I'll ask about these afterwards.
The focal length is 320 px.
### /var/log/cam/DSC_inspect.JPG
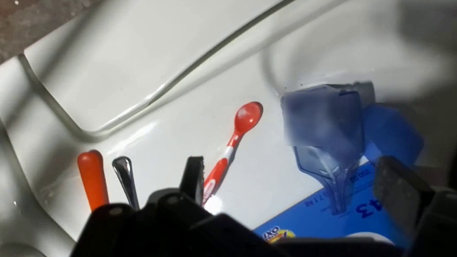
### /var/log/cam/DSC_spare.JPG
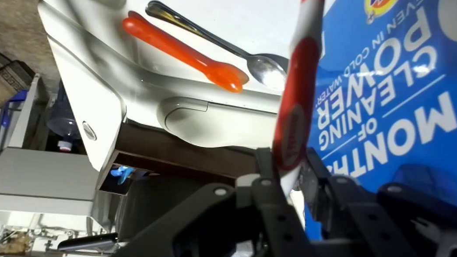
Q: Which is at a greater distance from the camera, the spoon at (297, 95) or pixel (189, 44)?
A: Pixel (189, 44).
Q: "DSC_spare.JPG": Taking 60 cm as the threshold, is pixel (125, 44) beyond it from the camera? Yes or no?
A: no
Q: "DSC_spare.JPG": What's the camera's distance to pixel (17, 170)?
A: I'd say 165.6 cm.
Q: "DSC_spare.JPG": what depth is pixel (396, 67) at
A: Maybe 18.8 cm.
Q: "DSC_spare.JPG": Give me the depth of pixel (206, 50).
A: Roughly 36.8 cm.
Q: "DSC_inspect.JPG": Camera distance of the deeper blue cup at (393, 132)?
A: Approximately 31.4 cm.
